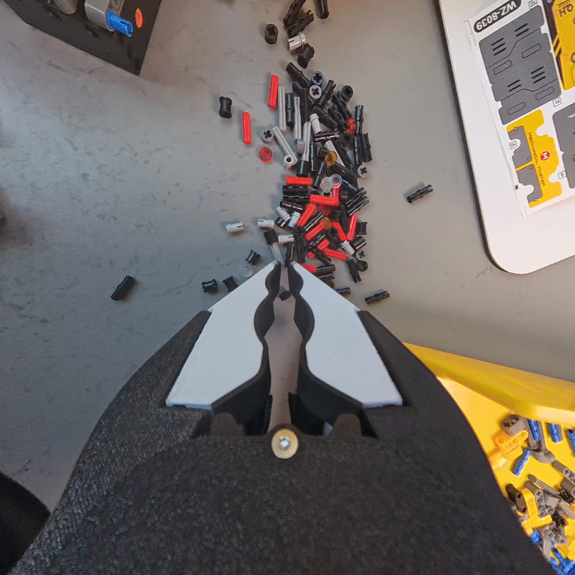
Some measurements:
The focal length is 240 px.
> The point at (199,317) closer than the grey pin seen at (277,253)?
yes
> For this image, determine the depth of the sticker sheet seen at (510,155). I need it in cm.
~16.2 cm
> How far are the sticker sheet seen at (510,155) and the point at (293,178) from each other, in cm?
~14.9 cm
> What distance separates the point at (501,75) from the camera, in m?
~0.152 m
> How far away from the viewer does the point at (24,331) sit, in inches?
~5.7 in
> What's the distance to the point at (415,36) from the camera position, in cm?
~14.9 cm
